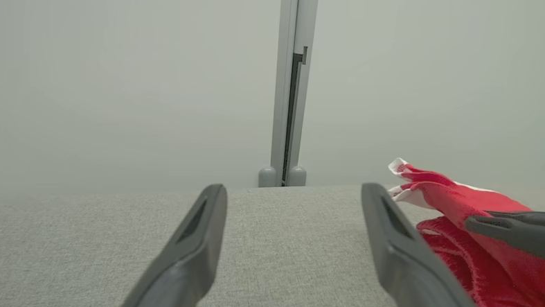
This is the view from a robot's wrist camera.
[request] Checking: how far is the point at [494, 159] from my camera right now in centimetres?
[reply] 86.1 cm.
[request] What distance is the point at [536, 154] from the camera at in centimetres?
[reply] 87.1 cm.
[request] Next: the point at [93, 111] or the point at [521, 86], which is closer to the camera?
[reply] The point at [93, 111].
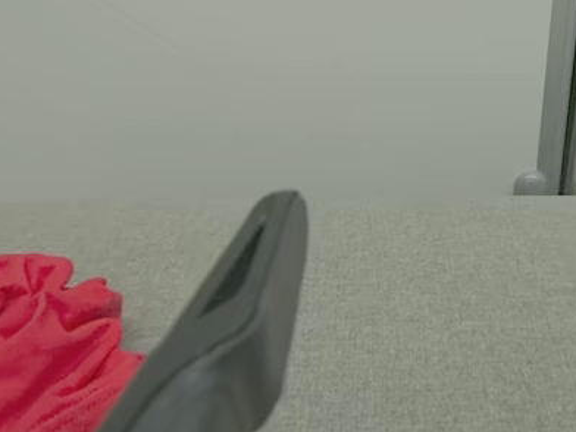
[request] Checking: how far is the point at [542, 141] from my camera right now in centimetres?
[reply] 80.9 cm.
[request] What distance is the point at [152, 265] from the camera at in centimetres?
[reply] 44.0 cm.
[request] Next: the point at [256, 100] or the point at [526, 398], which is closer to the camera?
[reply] The point at [526, 398].
